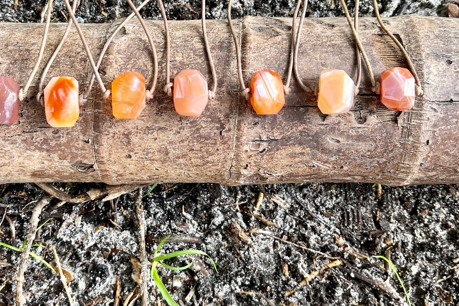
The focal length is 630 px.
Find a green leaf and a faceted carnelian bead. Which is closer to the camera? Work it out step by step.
Green leaf: pixel (170, 299), depth ≈ 24.8 cm
Faceted carnelian bead: pixel (62, 102), depth ≈ 22.0 cm
Depths: 22.0 < 24.8
Answer: faceted carnelian bead
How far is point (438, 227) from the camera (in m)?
0.268
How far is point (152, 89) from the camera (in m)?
0.225
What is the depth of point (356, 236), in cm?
26.8
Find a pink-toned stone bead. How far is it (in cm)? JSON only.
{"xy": [0, 100], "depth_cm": 22.1}
